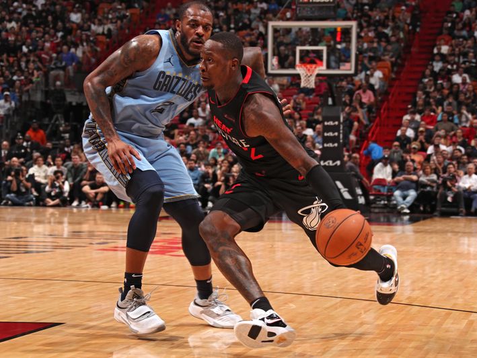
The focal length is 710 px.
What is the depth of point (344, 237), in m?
3.56
